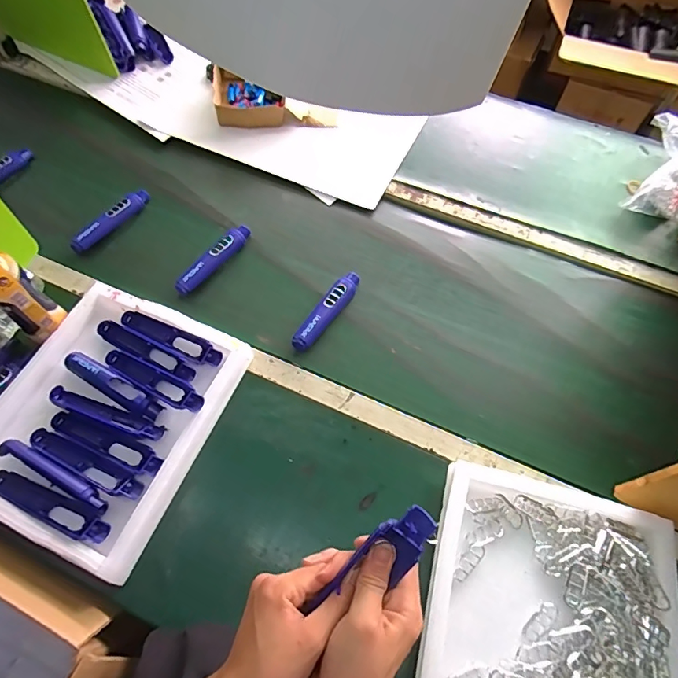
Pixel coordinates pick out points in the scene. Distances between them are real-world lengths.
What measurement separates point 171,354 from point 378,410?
331 millimetres

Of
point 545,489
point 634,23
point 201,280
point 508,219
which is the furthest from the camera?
point 634,23

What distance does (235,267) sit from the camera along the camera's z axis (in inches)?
32.56

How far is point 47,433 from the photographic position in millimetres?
654

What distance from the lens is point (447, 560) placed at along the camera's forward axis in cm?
56.3

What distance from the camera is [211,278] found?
813 millimetres

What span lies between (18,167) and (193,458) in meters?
0.712

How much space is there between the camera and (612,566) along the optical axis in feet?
1.844

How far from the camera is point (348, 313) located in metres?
0.793

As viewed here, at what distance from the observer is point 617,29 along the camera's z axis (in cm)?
188.1

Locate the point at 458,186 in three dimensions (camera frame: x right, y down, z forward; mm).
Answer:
(241, -307, 926)

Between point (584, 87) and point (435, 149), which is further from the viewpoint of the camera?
point (584, 87)

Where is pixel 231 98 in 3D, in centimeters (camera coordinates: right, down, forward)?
(-23.5, -52.6, 101.0)

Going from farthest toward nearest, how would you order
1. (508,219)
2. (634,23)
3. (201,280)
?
(634,23), (508,219), (201,280)

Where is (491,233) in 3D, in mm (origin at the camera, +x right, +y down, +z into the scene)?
(289, -201, 877)

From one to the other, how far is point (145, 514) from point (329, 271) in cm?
48.2

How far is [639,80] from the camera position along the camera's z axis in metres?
1.791

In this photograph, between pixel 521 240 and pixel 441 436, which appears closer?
pixel 441 436

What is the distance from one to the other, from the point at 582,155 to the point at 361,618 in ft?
3.276

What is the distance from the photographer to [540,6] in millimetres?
1818

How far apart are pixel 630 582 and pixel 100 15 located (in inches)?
57.03

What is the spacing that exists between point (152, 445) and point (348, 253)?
462 millimetres

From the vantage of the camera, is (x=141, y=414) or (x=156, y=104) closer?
(x=141, y=414)
